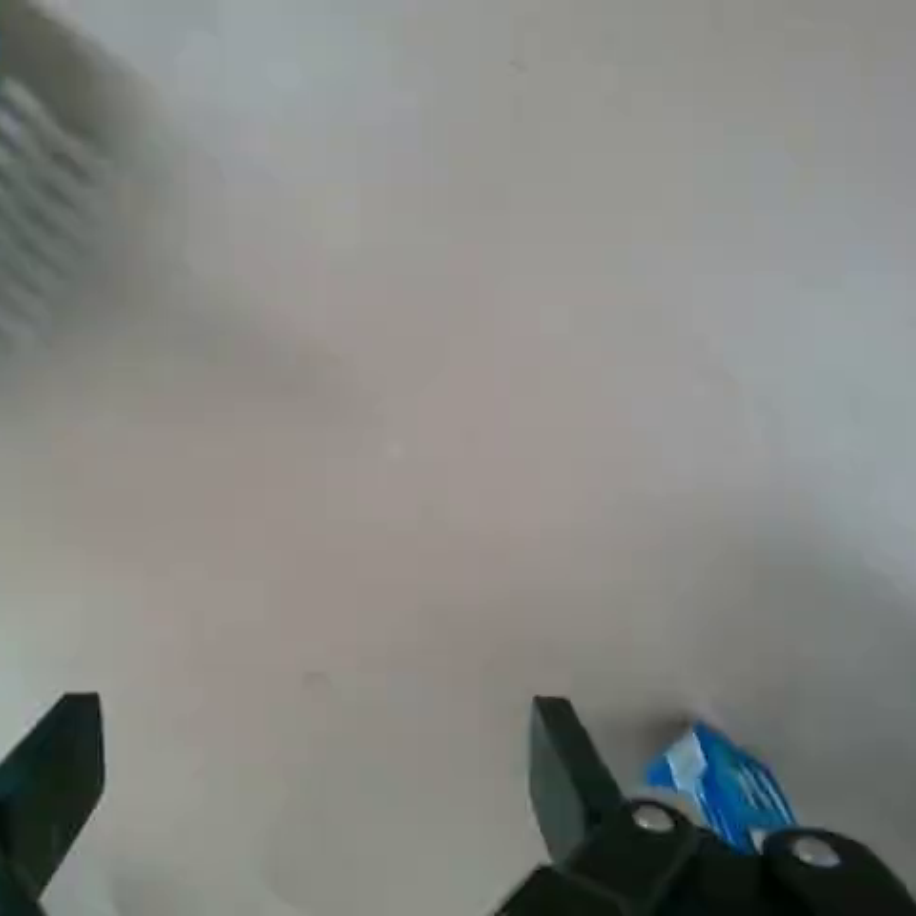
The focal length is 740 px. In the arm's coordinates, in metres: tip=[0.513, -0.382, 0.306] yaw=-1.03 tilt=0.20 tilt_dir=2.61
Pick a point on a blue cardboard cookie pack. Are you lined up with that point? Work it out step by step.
Blue cardboard cookie pack: pixel (741, 800)
Going straight down, the gripper lands at: (445, 441)
Error right in the image ≈ 0.172 m
Error up in the image ≈ -0.187 m
Image right, in the arm's axes = (cos(yaw), sin(yaw)) = (cos(-1.03), sin(-1.03)) = (0.515, -0.857)
Image up, in the arm's axes = (-sin(yaw), cos(yaw)) = (0.857, 0.515)
Move = error right × image right + error up × image up = 0.172 × (0.515, -0.857) + (-0.187) × (0.857, 0.515) = (-0.072, -0.244) m
Target = tip + move = (0.513, -0.382) + (-0.072, -0.244) = (0.441, -0.626) m
Distance to move = √((-0.072)² + (-0.244)²) = 0.254 m
Lined up (within 0.02 m)? 0.254 ≥ 0.02, so no
